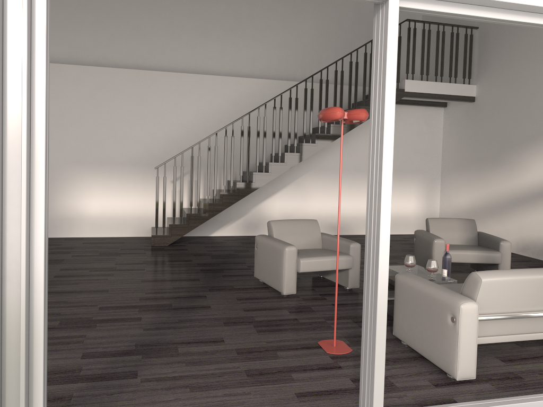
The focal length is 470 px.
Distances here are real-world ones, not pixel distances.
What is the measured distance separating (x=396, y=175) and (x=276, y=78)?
3.27m

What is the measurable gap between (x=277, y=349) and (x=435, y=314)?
1.16m

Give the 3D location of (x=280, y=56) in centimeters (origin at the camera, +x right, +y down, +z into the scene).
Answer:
(20, -275, 1003)

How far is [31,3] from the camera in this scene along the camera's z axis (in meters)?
1.85

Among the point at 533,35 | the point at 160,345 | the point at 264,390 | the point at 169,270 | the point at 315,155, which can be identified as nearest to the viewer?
the point at 264,390

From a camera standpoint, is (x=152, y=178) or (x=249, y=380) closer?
(x=249, y=380)

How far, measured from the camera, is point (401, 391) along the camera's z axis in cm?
288

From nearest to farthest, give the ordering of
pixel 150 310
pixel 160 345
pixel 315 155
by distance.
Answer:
1. pixel 160 345
2. pixel 150 310
3. pixel 315 155

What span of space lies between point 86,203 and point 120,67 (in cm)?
285

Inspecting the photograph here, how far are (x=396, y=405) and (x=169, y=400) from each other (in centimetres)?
131

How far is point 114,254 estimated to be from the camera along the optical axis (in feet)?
22.4

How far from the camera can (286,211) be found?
362 inches

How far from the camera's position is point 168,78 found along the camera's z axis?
8.52m

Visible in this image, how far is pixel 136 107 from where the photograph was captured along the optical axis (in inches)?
331

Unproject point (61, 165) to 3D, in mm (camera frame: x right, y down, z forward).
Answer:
(-3637, -342, 8149)

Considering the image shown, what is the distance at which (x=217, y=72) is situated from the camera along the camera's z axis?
9725 millimetres

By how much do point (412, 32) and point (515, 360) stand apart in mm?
8886

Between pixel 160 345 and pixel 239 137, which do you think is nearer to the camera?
pixel 160 345

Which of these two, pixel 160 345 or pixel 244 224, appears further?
pixel 244 224

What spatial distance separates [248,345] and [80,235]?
18.7ft

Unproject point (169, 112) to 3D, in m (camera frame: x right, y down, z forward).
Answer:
(-1.86, -1.33, 8.55)

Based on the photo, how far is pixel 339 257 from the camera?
503 centimetres

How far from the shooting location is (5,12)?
1.83 meters
